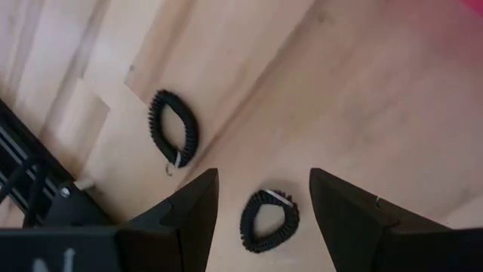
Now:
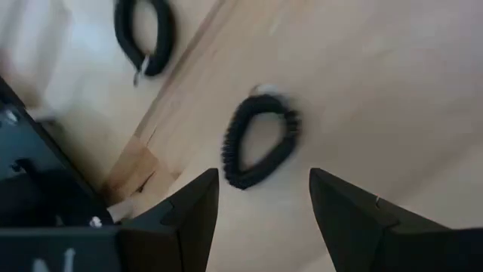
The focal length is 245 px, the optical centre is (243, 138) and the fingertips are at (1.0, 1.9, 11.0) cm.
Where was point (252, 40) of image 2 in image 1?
[259, 146]
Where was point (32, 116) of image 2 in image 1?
[78, 187]
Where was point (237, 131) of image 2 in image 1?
[251, 214]
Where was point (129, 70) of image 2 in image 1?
[161, 159]
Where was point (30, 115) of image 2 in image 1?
[77, 186]
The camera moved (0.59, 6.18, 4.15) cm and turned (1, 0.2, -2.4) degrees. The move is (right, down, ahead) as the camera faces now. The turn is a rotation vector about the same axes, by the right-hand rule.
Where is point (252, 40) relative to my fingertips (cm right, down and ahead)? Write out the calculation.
Match in image 1: (259, 146)
Lens distortion: small
Corrected for the turn = (259, 146) rotated by (-1, -0.2, 2.4) degrees = (258, 151)
Parallax in y = 151 - 40 = 111 px
Pixels from centre = 151 - 138 = 13 px
Depth = (focal length · move down - pixels from centre · move ahead) / parallax = (245 · 6.18 - 13 · 4.15) / 111 = (1514.1 - 53.95) / 111 = 1460.15 / 111 = 13.2 cm
Right of the camera = (x - centre x) · depth / focal length = (252 - 243) · 13.2 / 245 = 0.5 cm
Down from the camera = (y - centre y) · depth / focal length = (40 - 138) · 13.2 / 245 = -5.3 cm
Offset = (right, down, depth) - fingertips = (0.5, -5.3, 13.2) - (1.0, 1.9, 11.0) = (-0.5, -7.2, 2.2) cm
Is that point where the fingertips would close? no
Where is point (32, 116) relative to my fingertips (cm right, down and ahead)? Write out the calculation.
Match in image 1: (78, 187)
Lens distortion: small
Corrected for the turn = (78, 187) rotated by (-1, -0.2, 2.4) degrees = (74, 185)
Parallax in y = 185 - 116 = 69 px
Pixels from centre = 185 - 138 = 47 px
Depth = (focal length · move down - pixels from centre · move ahead) / parallax = (245 · 6.18 - 47 · 4.15) / 69 = (1514.1 - 195.05) / 69 = 1319.05 / 69 = 19.1 cm
Right of the camera ≈ -16.7 cm
Down from the camera ≈ -1.7 cm
Offset = (right, down, depth) - fingertips = (-16.7, -1.7, 19.1) - (1.0, 1.9, 11.0) = (-17.7, -3.6, 8.1) cm
Is that point where the fingertips would close? no
